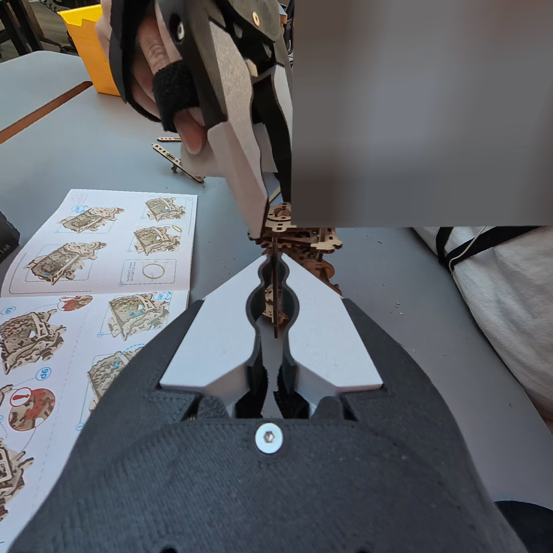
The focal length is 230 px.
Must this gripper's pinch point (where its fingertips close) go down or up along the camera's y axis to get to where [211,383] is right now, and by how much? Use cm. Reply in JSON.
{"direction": "down", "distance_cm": 4.4}

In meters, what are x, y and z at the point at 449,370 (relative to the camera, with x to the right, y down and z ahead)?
(0.156, 0.085, 0.209)

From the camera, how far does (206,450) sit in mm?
48

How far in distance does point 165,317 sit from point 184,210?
5.95 inches

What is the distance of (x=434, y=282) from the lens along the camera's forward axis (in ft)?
0.908

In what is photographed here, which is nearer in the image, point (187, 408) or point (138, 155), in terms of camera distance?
point (187, 408)

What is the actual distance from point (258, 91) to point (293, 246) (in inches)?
4.16

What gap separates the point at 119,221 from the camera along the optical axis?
9.86 inches

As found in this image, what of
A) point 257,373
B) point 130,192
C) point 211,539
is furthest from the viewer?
point 130,192

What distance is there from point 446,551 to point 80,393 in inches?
7.43

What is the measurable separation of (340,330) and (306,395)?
2.4 centimetres

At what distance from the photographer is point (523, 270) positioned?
19.6 cm

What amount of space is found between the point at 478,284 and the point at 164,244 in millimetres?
322

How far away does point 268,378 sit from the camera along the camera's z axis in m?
0.180

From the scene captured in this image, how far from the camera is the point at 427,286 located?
27.0 cm

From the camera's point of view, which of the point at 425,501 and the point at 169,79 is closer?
the point at 425,501

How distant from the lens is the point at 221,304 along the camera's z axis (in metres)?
0.093

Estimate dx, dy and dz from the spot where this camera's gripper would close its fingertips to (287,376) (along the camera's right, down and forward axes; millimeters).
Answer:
(4, 48, -75)

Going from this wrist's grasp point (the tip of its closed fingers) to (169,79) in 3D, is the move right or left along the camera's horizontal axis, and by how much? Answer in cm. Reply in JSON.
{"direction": "left", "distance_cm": 5.4}

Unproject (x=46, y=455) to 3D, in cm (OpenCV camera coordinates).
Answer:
(-12.8, 10.0, 12.9)

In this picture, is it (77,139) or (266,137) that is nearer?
(266,137)

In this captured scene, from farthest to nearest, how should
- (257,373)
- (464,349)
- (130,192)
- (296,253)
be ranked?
1. (130,192)
2. (464,349)
3. (296,253)
4. (257,373)

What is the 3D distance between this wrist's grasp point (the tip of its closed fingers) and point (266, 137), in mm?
93

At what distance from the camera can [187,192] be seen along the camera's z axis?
30.6 centimetres

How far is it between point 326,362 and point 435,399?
1.13 inches

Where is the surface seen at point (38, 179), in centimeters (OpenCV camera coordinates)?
(-28.2, -11.5, 27.4)

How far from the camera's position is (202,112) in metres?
0.117
